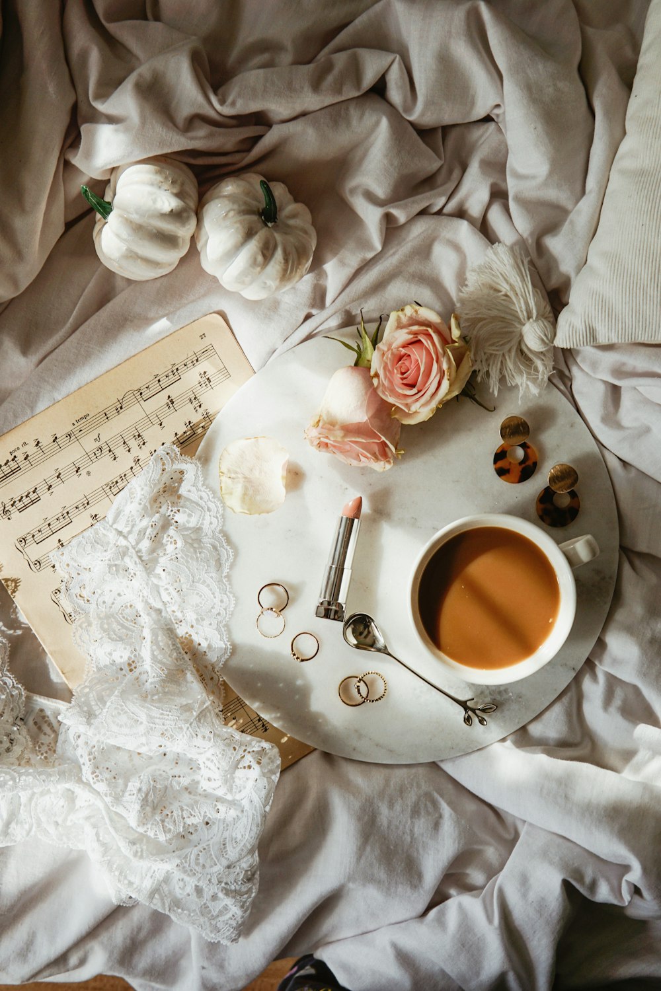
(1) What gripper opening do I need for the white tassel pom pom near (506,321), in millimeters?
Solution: 58 mm
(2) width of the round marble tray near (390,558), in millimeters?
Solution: 273 mm
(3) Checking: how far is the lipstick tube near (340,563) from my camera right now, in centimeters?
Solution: 60.5 cm
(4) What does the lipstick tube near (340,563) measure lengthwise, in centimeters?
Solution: 7.9 cm
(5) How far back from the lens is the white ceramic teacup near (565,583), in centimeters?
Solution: 56.8 cm
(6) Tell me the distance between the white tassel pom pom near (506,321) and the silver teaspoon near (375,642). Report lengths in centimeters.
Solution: 22.3 cm
